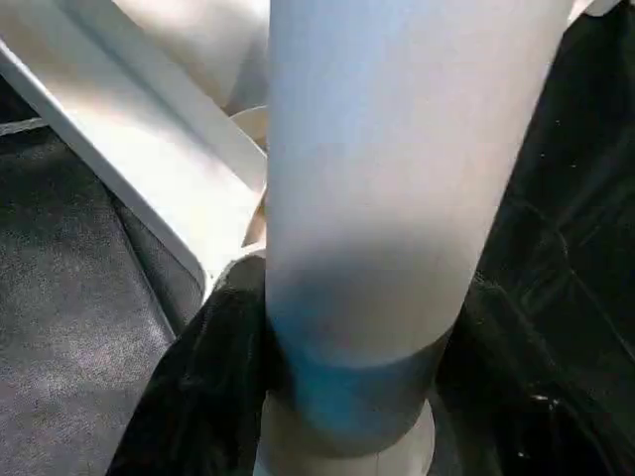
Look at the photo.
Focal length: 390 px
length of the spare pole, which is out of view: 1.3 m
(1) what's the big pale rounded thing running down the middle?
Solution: it looks like a smooth white tube or post, though i can't tell what it's part of.
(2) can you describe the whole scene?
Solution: a thick whitish cylinder fills the middle of the view, with a bluish tint near its lower end. behind it on the left is a white angled piece with a raised edge. the surroundings are mostly black and dark grey, with a shiny, creased surface on the right.
(3) In this photo, does pixel <361, 138> lie less than 7 cm from the point the shot was taken from? Return JSON.
Solution: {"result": true}
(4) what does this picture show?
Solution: a close-up of a pale, rounded post-like object in front of other white parts, with dark, wrinkled material around them.
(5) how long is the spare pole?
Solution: 1.3 m
(6) distance from camera to the point @ <397, 178>, in cm? Return JSON.
Solution: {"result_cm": 5.4}
